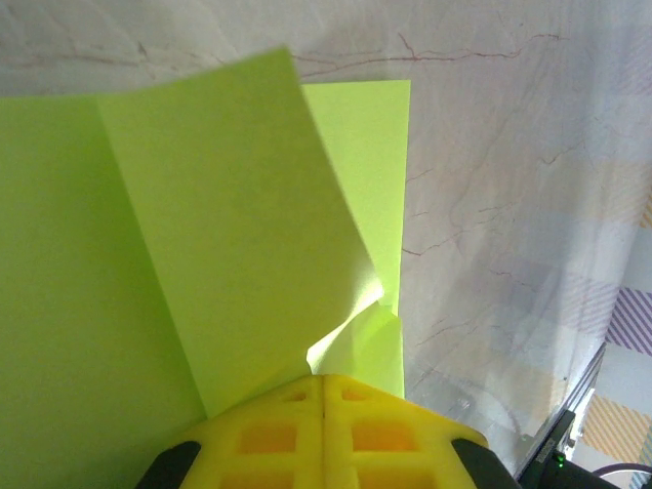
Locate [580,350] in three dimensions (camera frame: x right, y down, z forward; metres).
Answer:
(0.261, 0.108, 0.412)

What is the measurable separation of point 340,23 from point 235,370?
65mm

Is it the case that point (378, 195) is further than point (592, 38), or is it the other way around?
point (592, 38)

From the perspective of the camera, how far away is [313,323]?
84mm

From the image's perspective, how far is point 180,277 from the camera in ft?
0.199

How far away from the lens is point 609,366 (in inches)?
23.88

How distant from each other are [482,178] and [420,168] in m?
0.039

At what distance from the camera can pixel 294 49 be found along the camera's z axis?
0.066 metres

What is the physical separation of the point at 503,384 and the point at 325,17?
0.701 feet

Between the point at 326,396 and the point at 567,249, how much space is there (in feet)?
0.750

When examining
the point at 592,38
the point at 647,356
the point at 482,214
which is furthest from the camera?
the point at 647,356

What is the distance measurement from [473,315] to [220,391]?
4.53 inches

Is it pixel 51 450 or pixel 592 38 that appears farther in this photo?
pixel 592 38

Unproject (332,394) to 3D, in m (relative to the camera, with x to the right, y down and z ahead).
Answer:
(0.001, 0.029, 0.079)

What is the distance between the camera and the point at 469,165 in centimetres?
12.2

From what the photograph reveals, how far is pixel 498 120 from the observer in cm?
13.0

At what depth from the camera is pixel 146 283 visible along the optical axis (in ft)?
0.187

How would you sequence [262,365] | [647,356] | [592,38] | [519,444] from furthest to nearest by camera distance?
[647,356] → [519,444] → [592,38] → [262,365]

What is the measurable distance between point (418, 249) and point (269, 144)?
6.1 cm

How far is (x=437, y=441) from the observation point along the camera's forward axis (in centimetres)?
6.2

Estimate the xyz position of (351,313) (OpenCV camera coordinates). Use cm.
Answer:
(0.6, 1.6, 9.3)

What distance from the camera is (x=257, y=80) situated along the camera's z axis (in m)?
0.062

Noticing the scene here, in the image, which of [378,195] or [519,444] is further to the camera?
[519,444]
